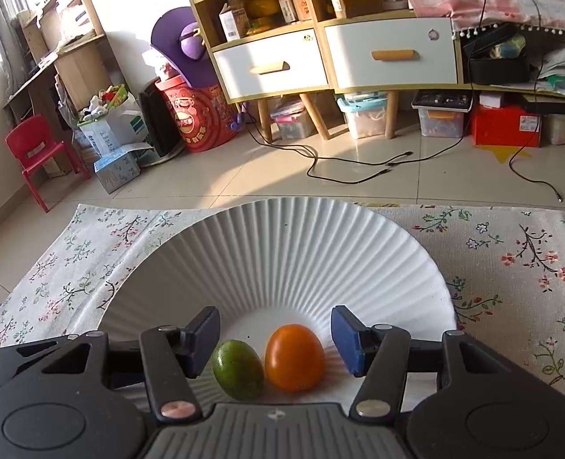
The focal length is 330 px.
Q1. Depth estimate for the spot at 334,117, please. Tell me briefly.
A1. The distance from the camera to the spot at 334,117 is 109.7 centimeters.

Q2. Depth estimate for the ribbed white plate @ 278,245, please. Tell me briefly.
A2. The distance from the camera to the ribbed white plate @ 278,245 is 22.3 centimeters.

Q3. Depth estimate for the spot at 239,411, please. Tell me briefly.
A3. The distance from the camera to the spot at 239,411 is 5.5 centimeters.

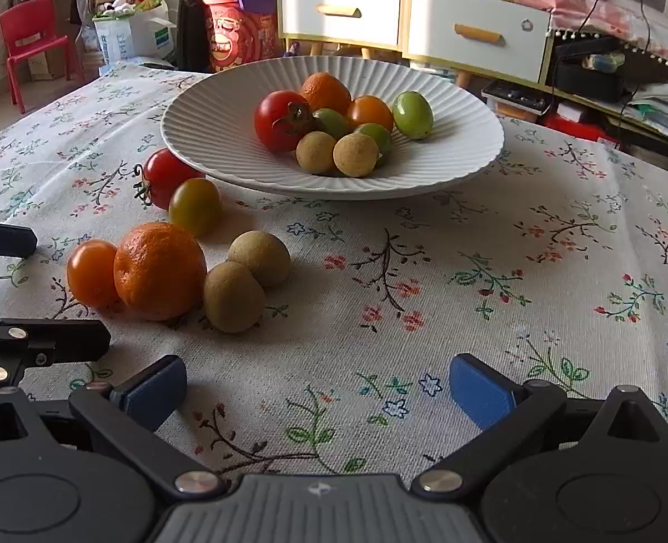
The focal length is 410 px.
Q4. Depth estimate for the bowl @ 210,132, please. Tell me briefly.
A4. The distance from the camera to the bowl @ 210,132 is 23.2 centimeters.

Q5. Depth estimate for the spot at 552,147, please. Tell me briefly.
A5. The distance from the camera to the spot at 552,147 is 28.7 centimeters.

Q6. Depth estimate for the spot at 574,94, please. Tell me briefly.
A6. The distance from the camera to the spot at 574,94 is 83.1 centimeters.

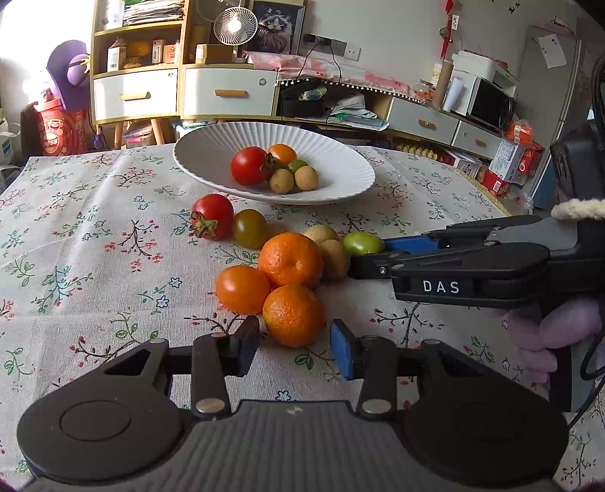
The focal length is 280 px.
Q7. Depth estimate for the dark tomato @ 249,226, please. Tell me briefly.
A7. The distance from the camera to the dark tomato @ 249,226 is 20.6 centimeters.

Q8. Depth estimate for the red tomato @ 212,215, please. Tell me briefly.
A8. The distance from the camera to the red tomato @ 212,215 is 20.0 centimeters.

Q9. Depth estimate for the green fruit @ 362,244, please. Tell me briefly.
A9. The distance from the camera to the green fruit @ 362,244 is 20.2 centimeters.

